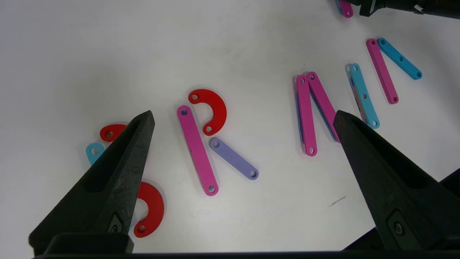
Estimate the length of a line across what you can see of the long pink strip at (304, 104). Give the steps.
Actual size ~ 13.1 cm
Edges: (301, 75), (311, 156)
Apparent size = sqrt((311 - 301)**2 + (156 - 75)**2) = 82 px
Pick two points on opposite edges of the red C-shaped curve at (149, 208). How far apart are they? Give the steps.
Actual size ~ 6.2 cm
Edges: (147, 235), (152, 186)
Apparent size = sqrt((152 - 147)**2 + (235 - 186)**2) = 49 px
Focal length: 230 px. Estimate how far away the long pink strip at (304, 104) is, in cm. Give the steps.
Distance = focal length * actual size / apparent size = 230 * 13.1 / 82 = 36.7 cm
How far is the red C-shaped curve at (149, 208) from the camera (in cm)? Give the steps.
Distance = focal length * actual size / apparent size = 230 * 6.2 / 49 = 29.1 cm
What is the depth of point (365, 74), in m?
0.418
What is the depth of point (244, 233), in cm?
33.6
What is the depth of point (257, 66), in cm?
36.6
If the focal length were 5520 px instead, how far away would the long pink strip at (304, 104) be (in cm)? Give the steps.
Distance = focal length * actual size / apparent size = 5520 * 13.1 / 82 = 881.9 cm
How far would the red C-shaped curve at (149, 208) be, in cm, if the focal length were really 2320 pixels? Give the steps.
Distance = focal length * actual size / apparent size = 2320 * 6.2 / 49 = 293.6 cm
